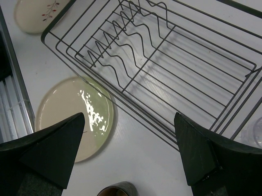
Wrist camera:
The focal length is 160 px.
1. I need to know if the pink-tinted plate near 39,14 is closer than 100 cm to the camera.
yes
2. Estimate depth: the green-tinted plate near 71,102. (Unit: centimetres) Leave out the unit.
40.6
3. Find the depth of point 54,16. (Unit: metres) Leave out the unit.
0.498
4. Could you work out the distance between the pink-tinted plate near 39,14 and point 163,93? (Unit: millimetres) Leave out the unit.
483
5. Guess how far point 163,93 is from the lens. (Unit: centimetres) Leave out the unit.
36.4
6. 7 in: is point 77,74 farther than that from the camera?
yes
